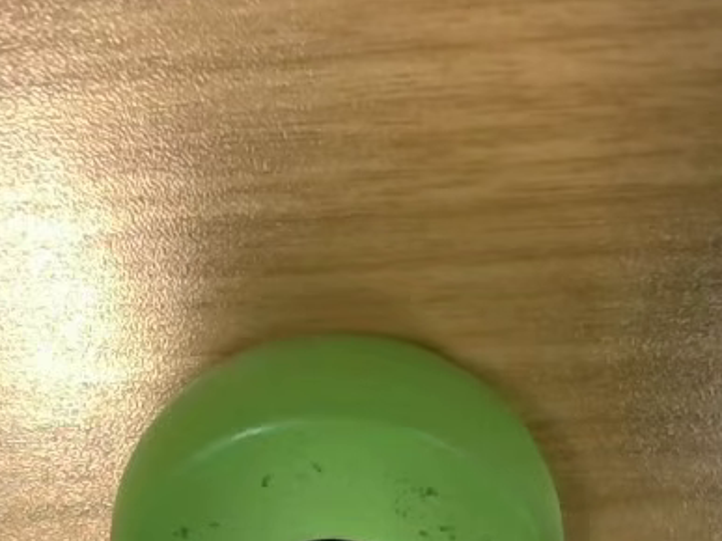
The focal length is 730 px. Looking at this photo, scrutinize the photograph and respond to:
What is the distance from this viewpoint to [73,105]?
80 millimetres

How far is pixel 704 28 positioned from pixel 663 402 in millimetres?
44

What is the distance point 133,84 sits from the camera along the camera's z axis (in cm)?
8.0

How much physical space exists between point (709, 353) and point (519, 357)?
0.93 inches

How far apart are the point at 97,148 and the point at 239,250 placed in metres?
0.02

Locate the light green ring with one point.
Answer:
[331,398]

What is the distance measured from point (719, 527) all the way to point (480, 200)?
58 mm

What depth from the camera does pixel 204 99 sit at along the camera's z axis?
80 millimetres

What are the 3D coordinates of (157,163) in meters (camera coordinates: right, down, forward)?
(-0.023, -0.012, 0.082)

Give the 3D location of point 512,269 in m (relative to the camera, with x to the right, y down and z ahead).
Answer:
(0.018, 0.000, 0.087)

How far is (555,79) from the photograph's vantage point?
0.263 feet

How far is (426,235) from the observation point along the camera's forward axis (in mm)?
85

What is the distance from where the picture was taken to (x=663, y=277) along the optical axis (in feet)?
0.28

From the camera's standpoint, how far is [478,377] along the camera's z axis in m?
0.09

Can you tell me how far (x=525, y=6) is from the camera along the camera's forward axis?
0.08 m
